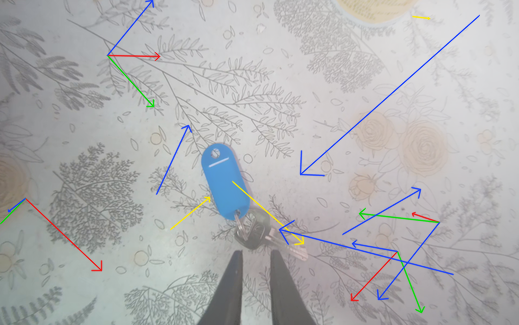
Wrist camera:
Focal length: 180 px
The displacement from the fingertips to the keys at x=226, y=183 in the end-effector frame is 18 mm to the left, 20 mm up and 38 mm forward.
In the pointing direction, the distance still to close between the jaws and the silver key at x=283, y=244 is 24 mm.
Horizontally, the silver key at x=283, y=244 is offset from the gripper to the right.
